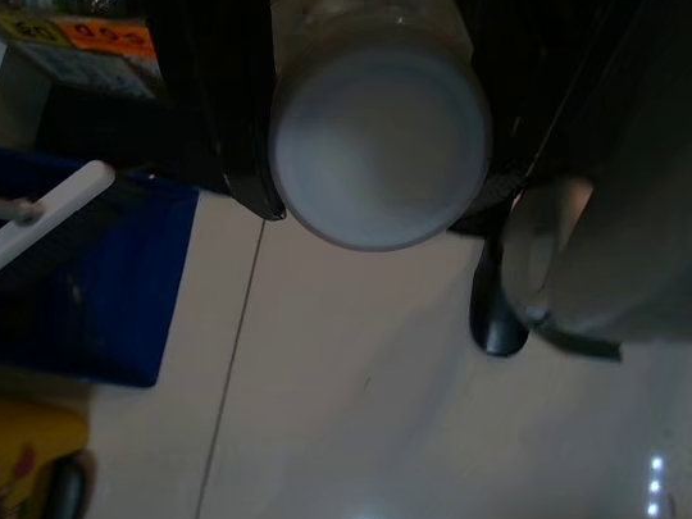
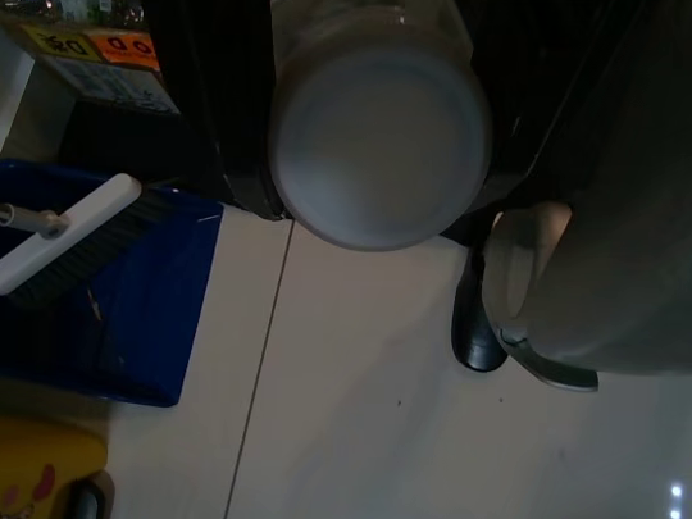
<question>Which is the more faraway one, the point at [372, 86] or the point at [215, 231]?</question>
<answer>the point at [215, 231]</answer>
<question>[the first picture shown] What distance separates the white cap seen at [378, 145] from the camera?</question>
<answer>75 millimetres</answer>
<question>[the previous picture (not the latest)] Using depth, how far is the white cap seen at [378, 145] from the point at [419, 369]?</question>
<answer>517 millimetres</answer>
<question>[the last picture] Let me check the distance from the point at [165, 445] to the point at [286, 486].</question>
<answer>142 millimetres</answer>
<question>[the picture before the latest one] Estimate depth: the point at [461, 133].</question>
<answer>73 millimetres</answer>
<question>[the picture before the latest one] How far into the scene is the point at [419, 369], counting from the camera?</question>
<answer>567 millimetres</answer>
